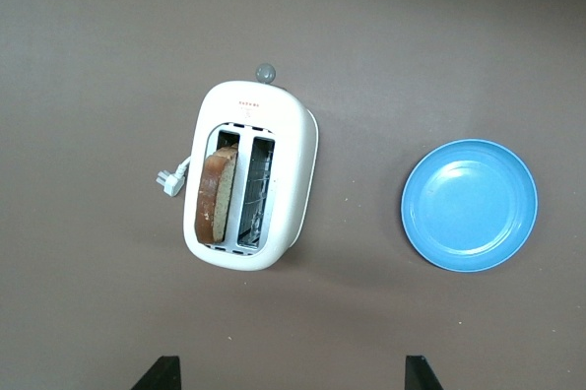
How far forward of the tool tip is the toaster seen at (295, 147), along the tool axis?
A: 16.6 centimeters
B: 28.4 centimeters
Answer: B
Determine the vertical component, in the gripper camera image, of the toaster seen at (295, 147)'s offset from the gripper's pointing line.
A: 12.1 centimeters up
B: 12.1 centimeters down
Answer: A
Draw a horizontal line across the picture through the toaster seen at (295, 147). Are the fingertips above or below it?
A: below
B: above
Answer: A
